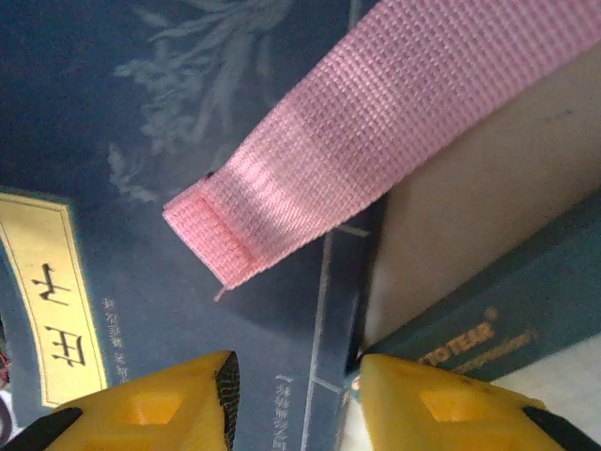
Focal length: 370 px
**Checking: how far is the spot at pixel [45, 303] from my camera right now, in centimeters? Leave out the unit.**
13.0

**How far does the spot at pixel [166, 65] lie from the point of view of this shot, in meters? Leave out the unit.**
0.082

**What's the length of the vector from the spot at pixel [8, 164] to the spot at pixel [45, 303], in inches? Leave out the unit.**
2.0

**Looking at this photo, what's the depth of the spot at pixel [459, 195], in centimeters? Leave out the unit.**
7.8

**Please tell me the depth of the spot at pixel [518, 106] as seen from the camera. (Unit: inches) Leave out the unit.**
2.6

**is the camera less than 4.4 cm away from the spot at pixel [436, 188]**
no

